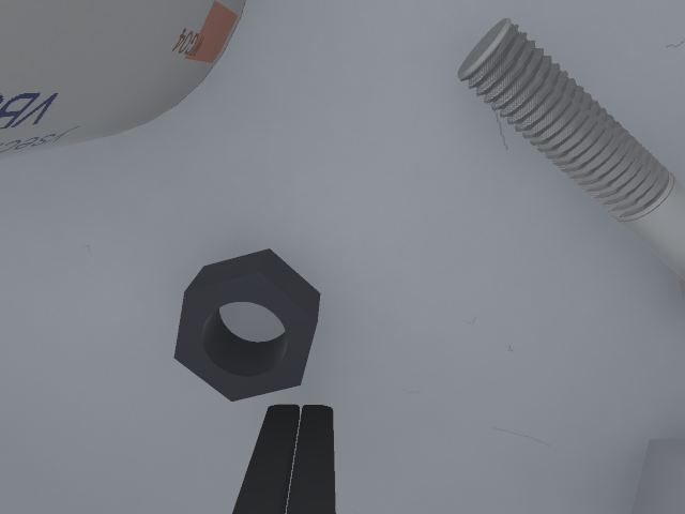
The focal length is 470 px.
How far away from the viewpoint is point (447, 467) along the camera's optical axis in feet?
0.40

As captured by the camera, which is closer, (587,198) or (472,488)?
(587,198)

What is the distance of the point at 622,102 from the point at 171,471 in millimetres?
132

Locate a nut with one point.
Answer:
[234, 353]

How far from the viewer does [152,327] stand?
0.11 meters

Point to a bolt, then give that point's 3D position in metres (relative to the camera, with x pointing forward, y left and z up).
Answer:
[580,139], at (0.079, -0.040, 0.019)

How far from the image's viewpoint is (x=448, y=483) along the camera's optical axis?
12.2cm

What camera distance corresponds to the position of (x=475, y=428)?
0.12 m

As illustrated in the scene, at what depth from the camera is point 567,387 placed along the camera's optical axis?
0.369ft

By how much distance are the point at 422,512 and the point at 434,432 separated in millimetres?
26

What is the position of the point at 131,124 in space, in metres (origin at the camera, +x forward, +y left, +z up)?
(0.079, 0.035, 0.022)

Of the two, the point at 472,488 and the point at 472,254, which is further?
the point at 472,488

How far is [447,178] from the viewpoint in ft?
0.31

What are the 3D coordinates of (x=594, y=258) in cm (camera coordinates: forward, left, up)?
(10.1, -5.4, 0.0)

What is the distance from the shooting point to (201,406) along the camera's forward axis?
0.374 feet

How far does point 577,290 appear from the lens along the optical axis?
4.09 inches

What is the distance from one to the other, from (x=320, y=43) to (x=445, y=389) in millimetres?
80

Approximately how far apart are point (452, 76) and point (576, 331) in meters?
0.06
